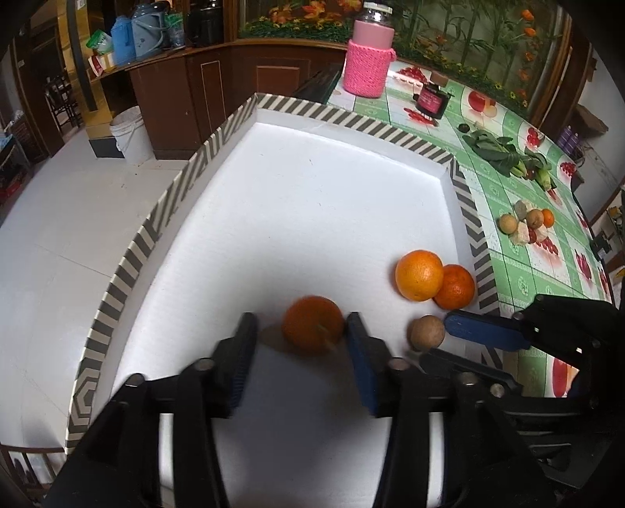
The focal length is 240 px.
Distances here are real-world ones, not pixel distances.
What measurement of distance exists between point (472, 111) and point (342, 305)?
602 mm

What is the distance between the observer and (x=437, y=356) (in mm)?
99

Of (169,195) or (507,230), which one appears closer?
(169,195)

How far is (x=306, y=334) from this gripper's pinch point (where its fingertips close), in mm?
27

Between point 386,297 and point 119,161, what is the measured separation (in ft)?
6.768

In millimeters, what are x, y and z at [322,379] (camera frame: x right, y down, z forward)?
(12, 68, 121)

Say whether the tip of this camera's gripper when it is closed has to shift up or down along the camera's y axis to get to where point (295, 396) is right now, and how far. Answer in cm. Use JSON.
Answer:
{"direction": "down", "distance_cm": 4.1}

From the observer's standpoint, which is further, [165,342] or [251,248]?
[251,248]

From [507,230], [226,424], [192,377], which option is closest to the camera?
[192,377]

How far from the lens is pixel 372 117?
12.11 inches

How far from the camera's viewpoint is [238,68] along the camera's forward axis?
976 mm

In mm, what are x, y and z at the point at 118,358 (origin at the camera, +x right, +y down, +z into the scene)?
(-105, 58, 99)

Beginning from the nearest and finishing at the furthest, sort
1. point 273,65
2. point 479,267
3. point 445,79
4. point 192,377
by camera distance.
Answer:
point 192,377
point 479,267
point 445,79
point 273,65

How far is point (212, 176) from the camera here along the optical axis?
17.8cm

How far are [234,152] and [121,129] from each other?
64.28 inches

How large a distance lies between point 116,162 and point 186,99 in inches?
36.24

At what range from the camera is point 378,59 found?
0.282 m

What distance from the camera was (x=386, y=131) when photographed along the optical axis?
211 millimetres

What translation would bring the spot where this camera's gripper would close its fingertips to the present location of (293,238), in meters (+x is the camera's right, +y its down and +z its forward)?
(-0.005, -0.047, 0.034)

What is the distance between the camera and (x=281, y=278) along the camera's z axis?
0.148m

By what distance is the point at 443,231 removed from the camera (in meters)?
0.192

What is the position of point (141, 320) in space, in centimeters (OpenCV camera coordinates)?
(-9.5, 3.8, 11.8)

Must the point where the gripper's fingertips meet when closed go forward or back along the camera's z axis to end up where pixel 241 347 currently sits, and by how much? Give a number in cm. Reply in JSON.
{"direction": "back", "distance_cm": 3.8}

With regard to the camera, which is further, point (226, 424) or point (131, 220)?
point (131, 220)

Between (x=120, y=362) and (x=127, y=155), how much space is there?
5.967ft

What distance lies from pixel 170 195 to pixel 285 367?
0.121 m

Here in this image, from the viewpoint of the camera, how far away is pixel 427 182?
22.5 cm
